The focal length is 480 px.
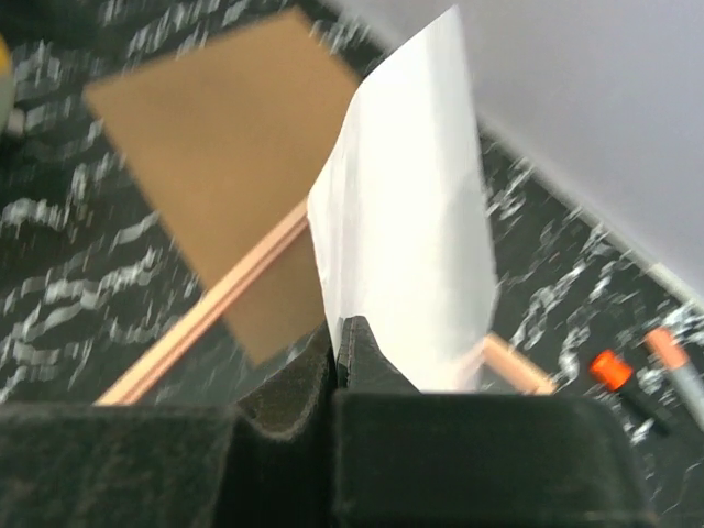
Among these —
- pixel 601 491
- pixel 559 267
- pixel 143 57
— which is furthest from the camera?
pixel 143 57

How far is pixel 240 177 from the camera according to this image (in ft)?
1.854

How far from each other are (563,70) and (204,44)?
1.498ft

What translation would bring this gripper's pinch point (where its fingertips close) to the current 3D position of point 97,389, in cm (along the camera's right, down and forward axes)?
(-24.1, 10.2, 31.1)

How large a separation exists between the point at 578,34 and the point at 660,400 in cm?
40.5

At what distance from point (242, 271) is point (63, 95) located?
13.08 inches

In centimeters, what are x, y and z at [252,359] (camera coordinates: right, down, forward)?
(-10.0, 9.6, 48.2)

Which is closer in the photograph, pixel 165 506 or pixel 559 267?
pixel 165 506

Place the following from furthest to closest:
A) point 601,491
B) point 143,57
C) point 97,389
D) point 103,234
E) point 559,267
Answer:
1. point 143,57
2. point 559,267
3. point 103,234
4. point 97,389
5. point 601,491

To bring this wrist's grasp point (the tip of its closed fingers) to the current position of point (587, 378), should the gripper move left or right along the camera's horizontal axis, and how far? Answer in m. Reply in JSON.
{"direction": "right", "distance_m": 0.262}

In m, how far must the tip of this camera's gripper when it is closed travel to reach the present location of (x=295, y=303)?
0.364

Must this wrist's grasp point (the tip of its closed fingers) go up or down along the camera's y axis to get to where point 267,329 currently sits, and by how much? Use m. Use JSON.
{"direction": "down", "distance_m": 0.049}

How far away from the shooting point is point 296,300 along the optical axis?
1.674 ft

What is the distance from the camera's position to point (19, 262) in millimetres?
502

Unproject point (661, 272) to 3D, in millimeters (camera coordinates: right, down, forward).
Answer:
(382, 10, 572)

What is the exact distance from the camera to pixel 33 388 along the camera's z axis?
1.494 ft

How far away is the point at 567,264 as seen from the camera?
565 mm

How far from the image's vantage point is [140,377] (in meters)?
0.448

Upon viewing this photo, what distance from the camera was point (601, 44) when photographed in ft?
1.573

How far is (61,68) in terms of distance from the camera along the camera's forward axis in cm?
60.5

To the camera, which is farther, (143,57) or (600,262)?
(143,57)

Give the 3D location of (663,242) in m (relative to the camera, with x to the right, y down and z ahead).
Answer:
(0.378, -0.026, 0.562)

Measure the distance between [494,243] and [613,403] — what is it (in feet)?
0.715

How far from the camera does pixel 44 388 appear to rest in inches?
17.98

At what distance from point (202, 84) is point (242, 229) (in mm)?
216

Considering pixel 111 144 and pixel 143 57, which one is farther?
pixel 143 57

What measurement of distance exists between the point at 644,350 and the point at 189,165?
567 mm
